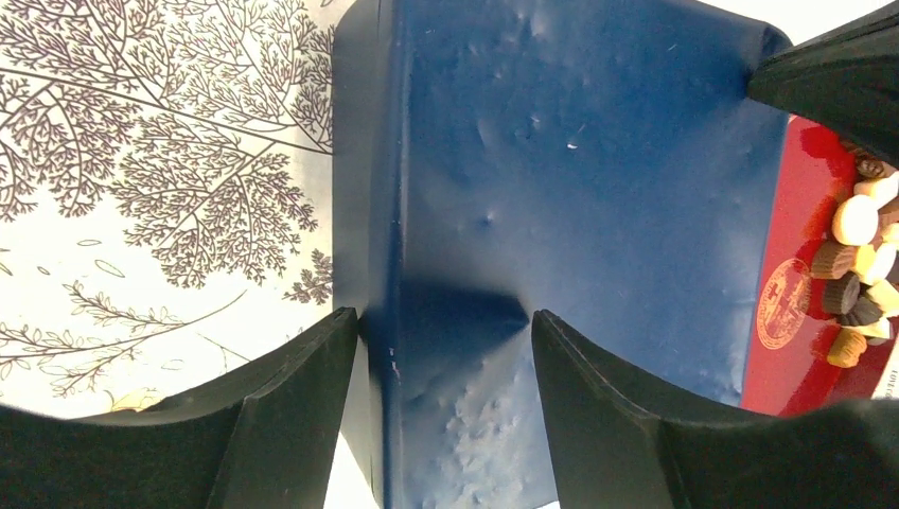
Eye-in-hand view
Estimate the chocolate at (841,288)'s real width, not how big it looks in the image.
My estimate is 2.5 centimetres.
